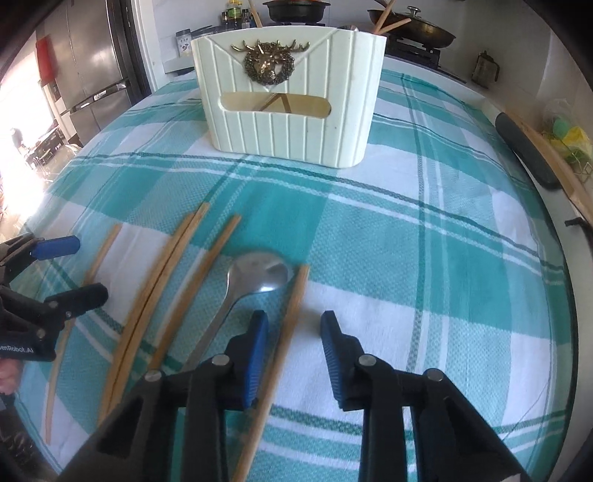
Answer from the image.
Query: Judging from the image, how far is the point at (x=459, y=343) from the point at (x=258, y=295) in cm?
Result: 13.6 cm
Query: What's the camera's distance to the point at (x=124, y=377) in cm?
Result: 9.9 cm
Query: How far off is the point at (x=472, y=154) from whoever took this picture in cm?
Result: 22.6 cm
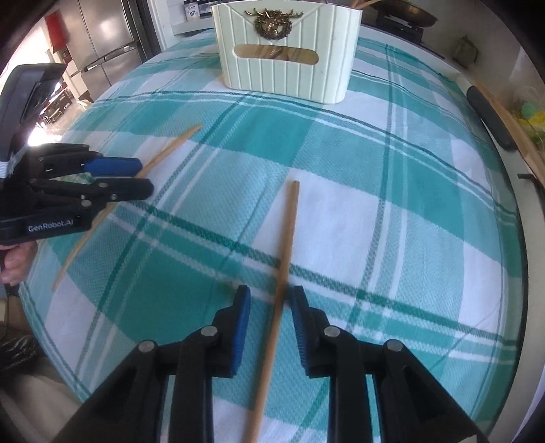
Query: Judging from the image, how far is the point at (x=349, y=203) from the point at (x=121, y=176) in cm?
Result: 20.7 cm
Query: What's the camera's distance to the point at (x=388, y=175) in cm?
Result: 16.0 cm
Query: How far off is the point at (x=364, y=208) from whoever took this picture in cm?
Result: 14.8 cm
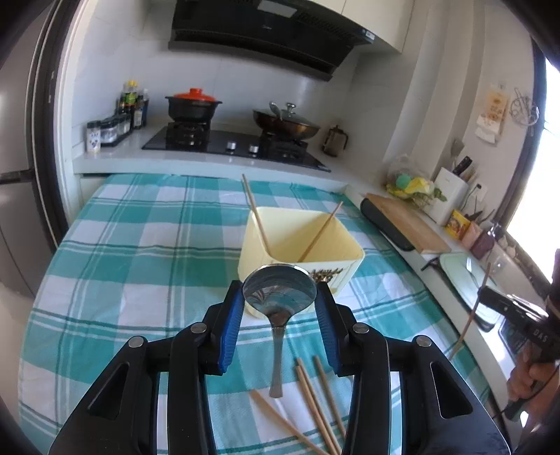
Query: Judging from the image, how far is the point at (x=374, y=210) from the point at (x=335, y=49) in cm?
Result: 86.4 cm
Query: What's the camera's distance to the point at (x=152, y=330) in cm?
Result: 24.2 cm
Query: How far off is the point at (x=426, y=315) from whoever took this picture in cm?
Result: 39.9 cm
